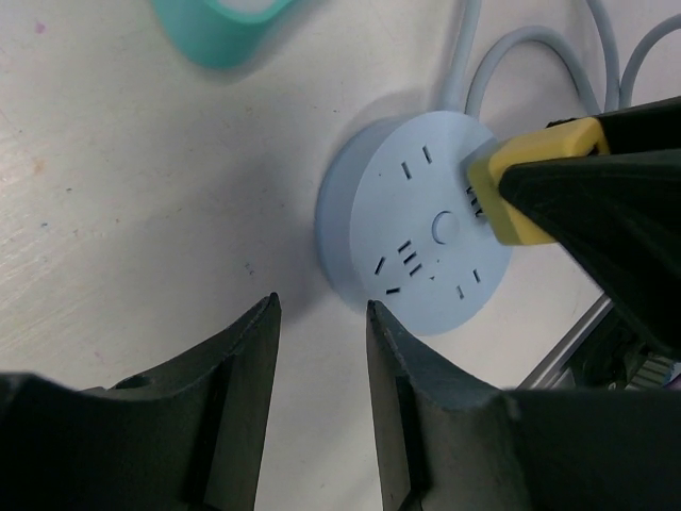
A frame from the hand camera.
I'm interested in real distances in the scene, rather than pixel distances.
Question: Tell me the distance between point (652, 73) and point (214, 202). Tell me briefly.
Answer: That's roughly 0.334 m.

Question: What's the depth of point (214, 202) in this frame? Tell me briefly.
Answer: The camera is 0.161 m from point (214, 202).

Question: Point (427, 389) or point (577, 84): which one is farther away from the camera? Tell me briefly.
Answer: I'd go with point (577, 84).

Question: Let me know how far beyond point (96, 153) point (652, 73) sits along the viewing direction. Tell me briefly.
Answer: It's 0.165 m farther away.

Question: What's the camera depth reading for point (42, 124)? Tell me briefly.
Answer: About 0.130 m.

